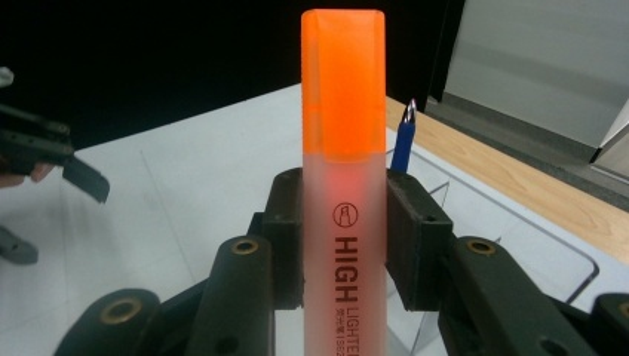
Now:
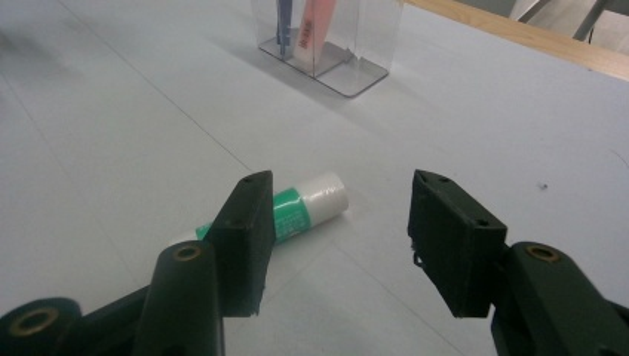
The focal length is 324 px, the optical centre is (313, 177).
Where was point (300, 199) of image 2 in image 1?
out of view
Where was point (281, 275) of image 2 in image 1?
out of view
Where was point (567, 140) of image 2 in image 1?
out of view
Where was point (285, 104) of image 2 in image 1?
out of view
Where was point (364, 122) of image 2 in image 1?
out of view
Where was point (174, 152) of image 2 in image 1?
out of view
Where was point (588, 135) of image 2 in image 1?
out of view
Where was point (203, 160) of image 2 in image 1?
out of view
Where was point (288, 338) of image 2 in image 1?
out of view
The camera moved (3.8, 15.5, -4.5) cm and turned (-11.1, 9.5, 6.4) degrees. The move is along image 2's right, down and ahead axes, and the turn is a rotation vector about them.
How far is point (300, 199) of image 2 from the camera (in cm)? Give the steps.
Match in image 1: out of view, so can't triangulate
Depth ≈ 17.5 cm
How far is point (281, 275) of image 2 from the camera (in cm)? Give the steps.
Match in image 1: out of view, so can't triangulate
Depth ≈ 17.4 cm
